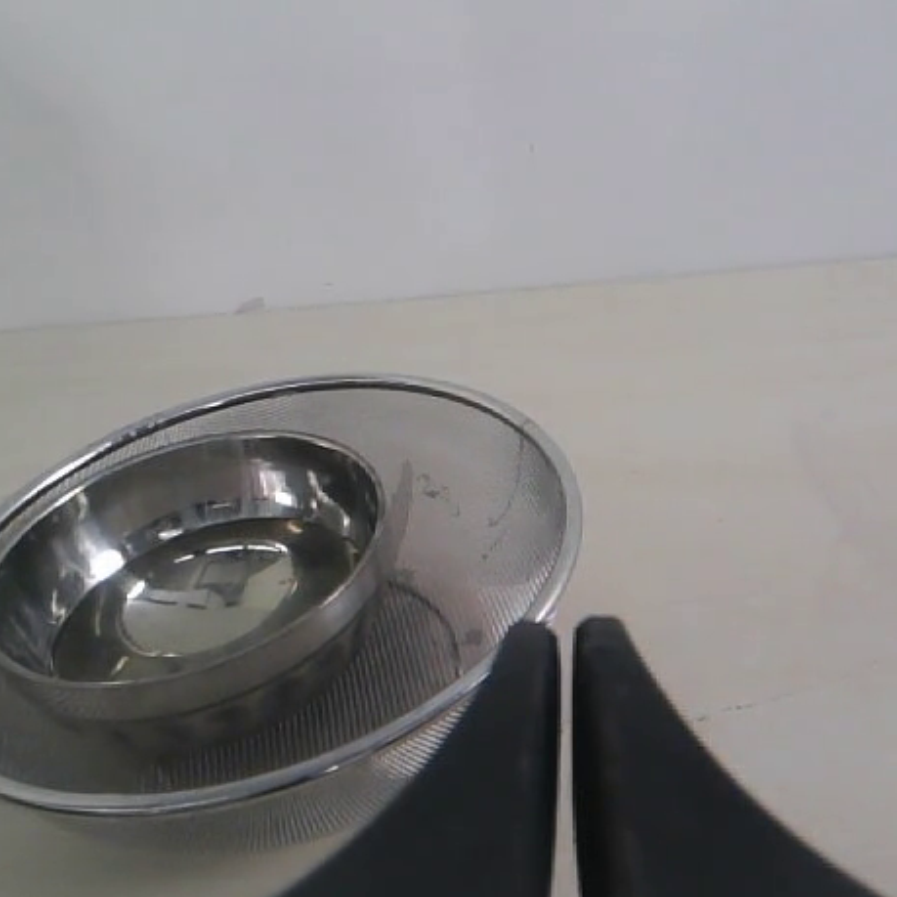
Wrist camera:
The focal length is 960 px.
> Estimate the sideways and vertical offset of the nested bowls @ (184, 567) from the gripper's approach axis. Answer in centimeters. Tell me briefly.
Shift 15.0 cm to the left and 11.5 cm down.
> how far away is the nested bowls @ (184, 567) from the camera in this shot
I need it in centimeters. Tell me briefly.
Looks like 38.5 cm.
